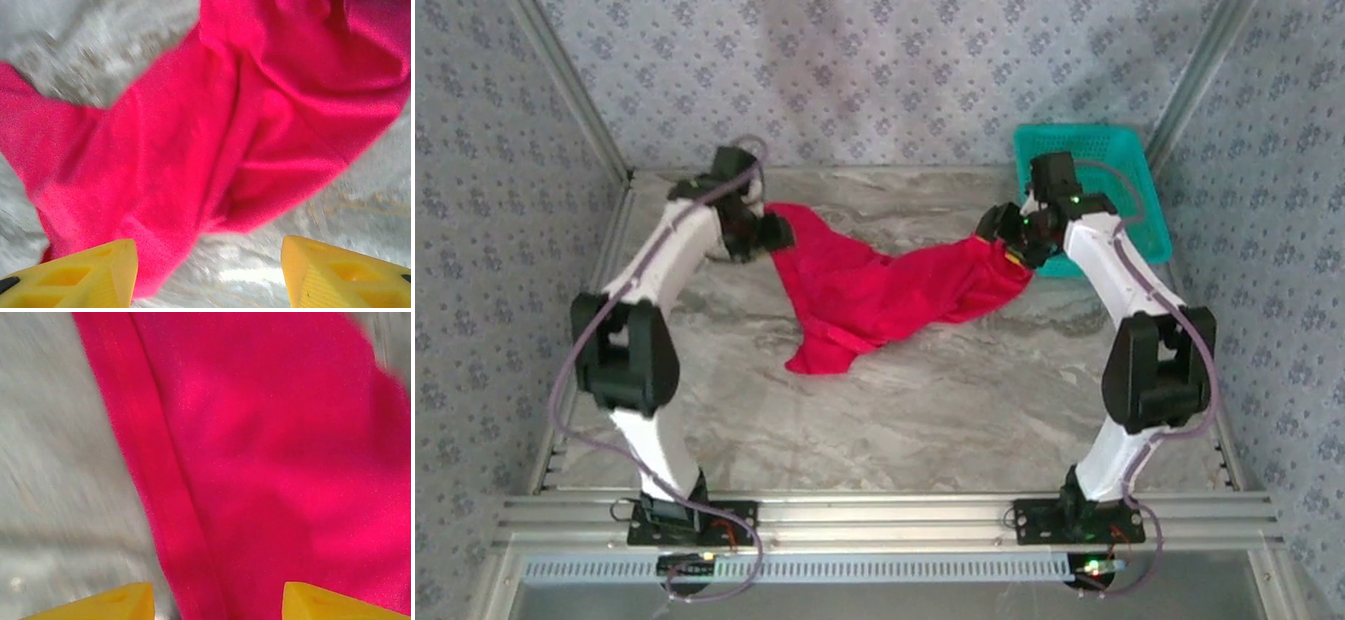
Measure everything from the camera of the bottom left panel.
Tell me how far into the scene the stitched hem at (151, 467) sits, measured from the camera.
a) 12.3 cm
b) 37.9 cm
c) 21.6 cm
c
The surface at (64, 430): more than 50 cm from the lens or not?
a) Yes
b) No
b
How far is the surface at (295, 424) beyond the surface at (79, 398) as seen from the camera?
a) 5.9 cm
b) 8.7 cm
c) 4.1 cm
c
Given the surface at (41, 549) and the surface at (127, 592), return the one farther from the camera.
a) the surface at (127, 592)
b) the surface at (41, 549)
b
